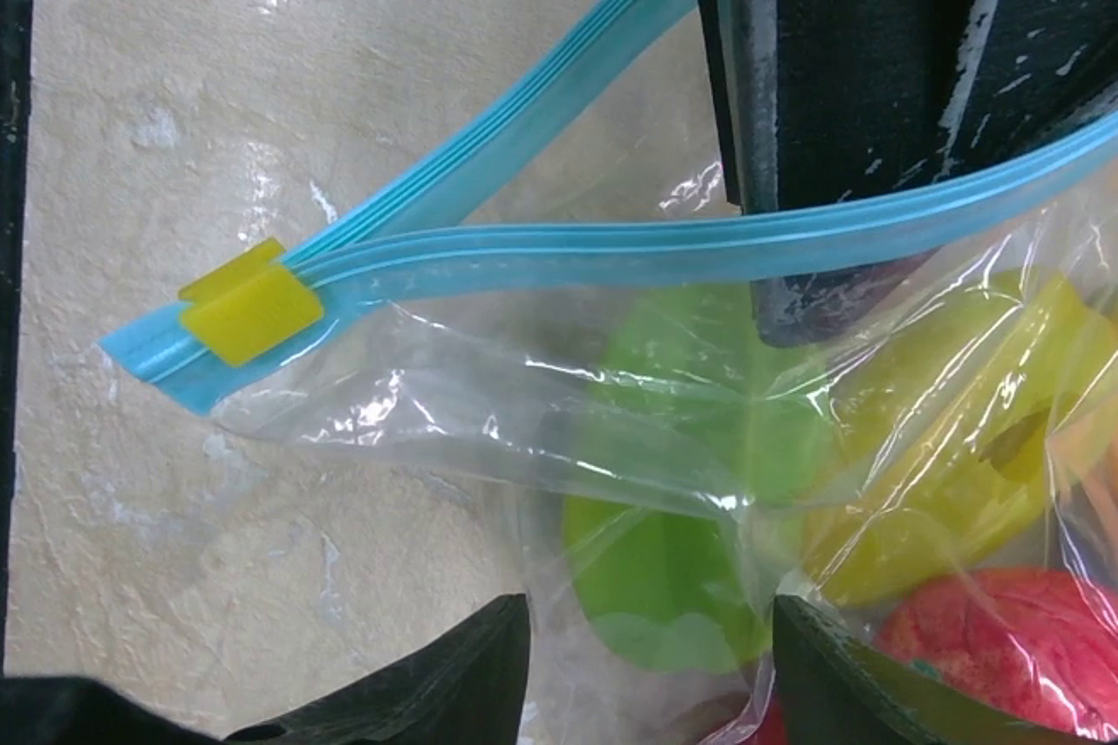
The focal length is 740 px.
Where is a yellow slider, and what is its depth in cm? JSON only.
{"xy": [250, 310], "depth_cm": 9.2}
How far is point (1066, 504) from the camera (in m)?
0.186
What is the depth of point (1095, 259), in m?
0.198
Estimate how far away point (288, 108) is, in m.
0.163
